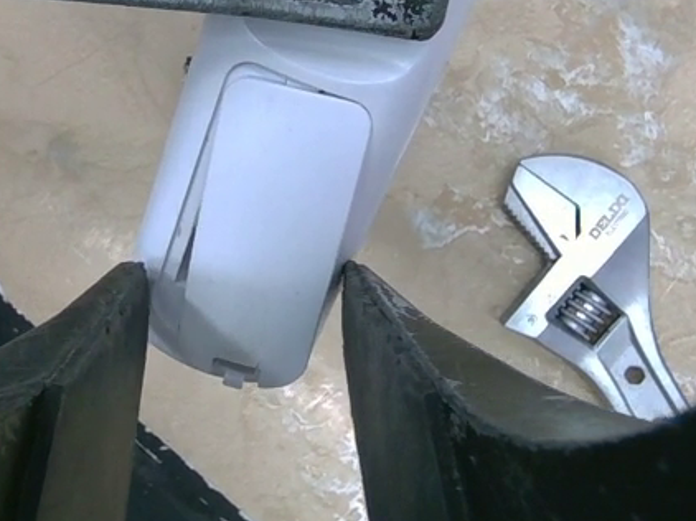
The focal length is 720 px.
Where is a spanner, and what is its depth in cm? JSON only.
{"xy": [579, 211], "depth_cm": 25.5}
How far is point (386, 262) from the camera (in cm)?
28.6
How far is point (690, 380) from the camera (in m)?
0.257
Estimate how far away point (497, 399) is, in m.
0.077
